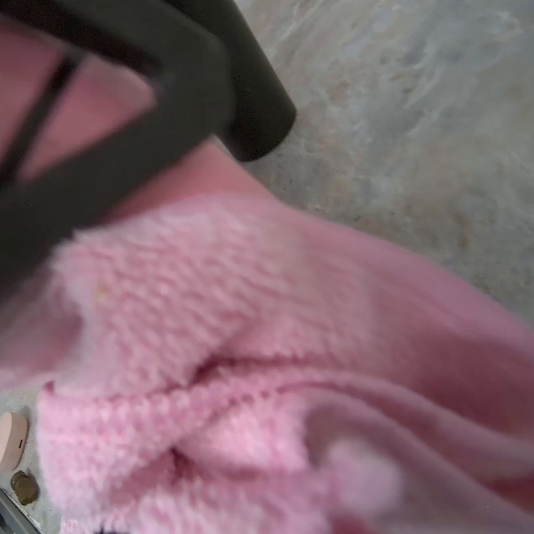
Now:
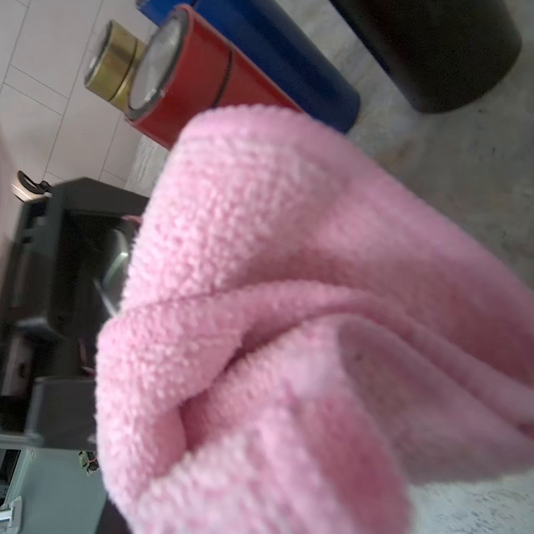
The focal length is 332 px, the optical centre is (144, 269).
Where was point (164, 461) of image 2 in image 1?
moved
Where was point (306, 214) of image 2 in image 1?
moved
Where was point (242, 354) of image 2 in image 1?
moved
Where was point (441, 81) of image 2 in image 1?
[247, 130]
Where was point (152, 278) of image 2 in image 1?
moved
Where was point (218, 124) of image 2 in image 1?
moved
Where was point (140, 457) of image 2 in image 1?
moved
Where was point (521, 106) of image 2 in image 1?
[303, 149]
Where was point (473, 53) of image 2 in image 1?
[263, 108]
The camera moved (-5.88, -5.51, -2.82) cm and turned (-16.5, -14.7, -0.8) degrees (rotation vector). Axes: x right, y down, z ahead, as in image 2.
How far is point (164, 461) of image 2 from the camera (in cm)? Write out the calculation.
Same point in image 1: it moved, so can't triangulate
Depth by eye ~ 5.7 cm
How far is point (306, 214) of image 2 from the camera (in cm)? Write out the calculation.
Same point in image 1: it moved, so can't triangulate
Depth by eye ~ 5.9 cm
